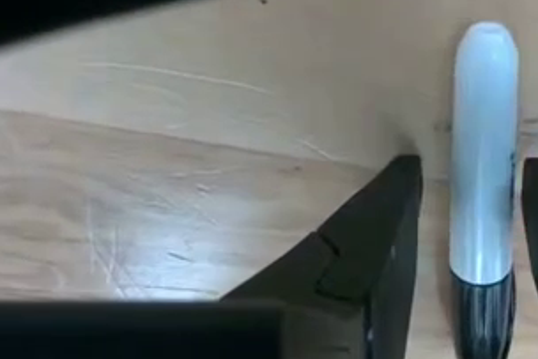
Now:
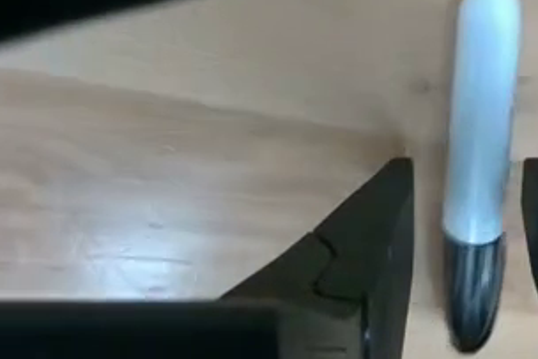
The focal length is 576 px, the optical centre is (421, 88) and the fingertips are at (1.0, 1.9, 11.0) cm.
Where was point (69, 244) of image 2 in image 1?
[103, 274]
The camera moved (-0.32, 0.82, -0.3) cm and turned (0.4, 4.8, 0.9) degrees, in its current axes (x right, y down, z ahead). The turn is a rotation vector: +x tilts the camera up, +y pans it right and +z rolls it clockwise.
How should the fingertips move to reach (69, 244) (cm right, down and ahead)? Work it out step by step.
Match in image 1: (103, 274)
Lens distortion: small
Without the rotation = (103, 274) rotated by (-0.4, -4.8, -0.9) degrees = (39, 294)
Shift in y = 294 - 244 = 50 px
Pixels from centre = 294 - 88 = 206 px
Depth = (focal length × move down - pixels from centre × move ahead) / shift = (576 × 0.82 - 206 × (-0.3)) / 50 = (472.32 - (-61.8)) / 50 = 534.12 / 50 = 10.7 cm
Right of the camera = (x - centre x) × depth / focal length = (69 - 421) × 10.7 / 576 = -6.5 cm
Down from the camera = (y - centre y) × depth / focal length = (244 - 88) × 10.7 / 576 = 2.9 cm
From the fingertips = (right, down, depth) - fingertips = (-6.5, 2.9, 10.7) - (1.0, 1.9, 11.0) = (-7.5, 1.0, -0.3) cm
Between the fingers? no
